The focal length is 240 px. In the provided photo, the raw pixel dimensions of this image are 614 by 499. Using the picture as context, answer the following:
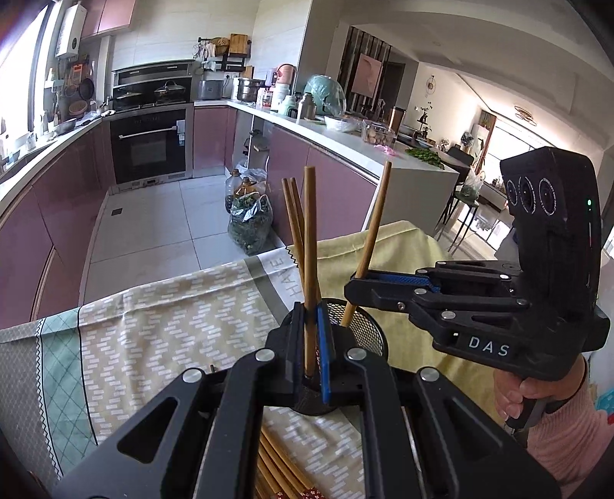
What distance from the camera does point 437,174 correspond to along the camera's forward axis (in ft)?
2.743

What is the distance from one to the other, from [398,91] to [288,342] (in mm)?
4840

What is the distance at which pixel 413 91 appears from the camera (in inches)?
134.50

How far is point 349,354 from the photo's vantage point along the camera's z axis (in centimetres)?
7.9

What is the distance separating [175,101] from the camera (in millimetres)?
1603

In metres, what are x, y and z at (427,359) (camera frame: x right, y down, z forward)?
(0.161, 0.149, 0.266)

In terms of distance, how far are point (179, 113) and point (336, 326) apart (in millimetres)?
2286

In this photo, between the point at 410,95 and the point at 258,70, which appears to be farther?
the point at 410,95

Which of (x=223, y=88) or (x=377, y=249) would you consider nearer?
(x=377, y=249)

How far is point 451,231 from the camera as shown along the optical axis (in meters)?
2.837

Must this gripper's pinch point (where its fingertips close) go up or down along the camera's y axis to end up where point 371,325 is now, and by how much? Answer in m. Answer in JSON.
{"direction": "down", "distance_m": 0.032}

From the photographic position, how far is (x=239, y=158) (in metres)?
1.850

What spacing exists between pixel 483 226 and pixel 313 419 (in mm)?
4709

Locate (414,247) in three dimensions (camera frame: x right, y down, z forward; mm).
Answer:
(227, -4, 475)

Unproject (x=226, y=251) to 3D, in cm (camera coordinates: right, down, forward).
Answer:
(-51.5, 1.5, 141.3)

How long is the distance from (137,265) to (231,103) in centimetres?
151.8

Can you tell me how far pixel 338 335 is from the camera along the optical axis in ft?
0.309

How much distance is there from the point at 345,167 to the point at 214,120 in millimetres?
1725

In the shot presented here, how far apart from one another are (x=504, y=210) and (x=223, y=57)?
206.44 inches

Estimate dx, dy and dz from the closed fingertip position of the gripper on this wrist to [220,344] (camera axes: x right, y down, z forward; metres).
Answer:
(-0.100, 0.075, 0.110)

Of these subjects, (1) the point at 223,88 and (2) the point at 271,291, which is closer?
(2) the point at 271,291

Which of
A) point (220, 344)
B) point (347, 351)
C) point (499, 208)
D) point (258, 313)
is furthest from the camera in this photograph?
point (499, 208)

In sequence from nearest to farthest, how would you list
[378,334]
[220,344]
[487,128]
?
1. [378,334]
2. [220,344]
3. [487,128]

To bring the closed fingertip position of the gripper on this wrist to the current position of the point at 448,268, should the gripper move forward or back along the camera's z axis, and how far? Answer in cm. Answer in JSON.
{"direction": "forward", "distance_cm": 2.0}

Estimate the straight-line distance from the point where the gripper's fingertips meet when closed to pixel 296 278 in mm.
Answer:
213

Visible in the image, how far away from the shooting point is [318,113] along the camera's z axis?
1409 millimetres

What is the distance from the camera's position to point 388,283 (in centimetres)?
13.5
